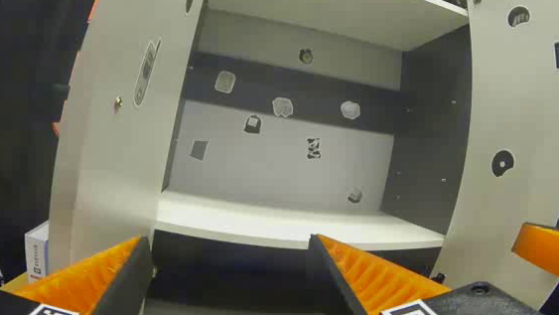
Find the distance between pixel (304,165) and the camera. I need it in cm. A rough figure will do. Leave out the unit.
70
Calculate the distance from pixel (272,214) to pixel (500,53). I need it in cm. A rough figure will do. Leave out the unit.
50
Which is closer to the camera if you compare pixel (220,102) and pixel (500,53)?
pixel (500,53)
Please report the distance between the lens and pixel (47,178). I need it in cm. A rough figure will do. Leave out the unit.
76
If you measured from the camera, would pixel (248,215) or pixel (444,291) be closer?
pixel (444,291)
